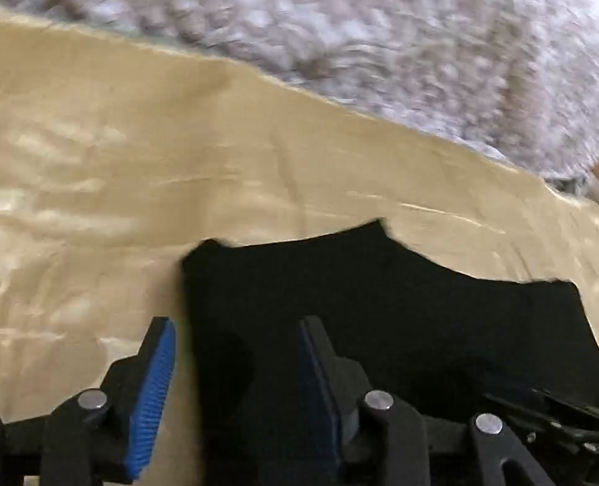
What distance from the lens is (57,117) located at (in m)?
0.204

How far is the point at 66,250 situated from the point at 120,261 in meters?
0.029

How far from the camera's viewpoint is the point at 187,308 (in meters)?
0.171

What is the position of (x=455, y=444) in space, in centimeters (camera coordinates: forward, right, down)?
(7.1, 3.6, 4.4)

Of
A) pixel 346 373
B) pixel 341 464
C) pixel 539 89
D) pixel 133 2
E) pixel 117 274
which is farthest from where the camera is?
pixel 539 89

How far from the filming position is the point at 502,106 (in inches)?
22.19

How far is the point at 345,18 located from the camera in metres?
0.397

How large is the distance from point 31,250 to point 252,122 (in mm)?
211

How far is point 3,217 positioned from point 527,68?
2.302 ft

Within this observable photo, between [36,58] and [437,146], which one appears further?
[437,146]

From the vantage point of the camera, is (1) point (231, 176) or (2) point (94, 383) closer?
(2) point (94, 383)

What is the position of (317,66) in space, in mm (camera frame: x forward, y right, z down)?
(428, 28, -213)

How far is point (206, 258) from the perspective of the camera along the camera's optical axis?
190mm

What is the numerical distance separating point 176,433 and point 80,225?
4.57 inches

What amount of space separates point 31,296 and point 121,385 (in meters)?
0.093

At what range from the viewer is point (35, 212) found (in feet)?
0.532

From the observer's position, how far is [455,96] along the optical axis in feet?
1.753

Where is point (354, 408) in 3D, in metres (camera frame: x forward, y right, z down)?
(0.080, 0.014, 0.037)

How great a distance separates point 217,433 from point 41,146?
189 millimetres

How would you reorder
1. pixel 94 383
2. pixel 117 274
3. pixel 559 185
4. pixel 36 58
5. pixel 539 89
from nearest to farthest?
pixel 94 383 → pixel 117 274 → pixel 36 58 → pixel 539 89 → pixel 559 185

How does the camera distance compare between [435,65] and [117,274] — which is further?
[435,65]

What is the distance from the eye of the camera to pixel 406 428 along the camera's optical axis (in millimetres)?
72

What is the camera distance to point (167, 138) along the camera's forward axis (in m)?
0.250
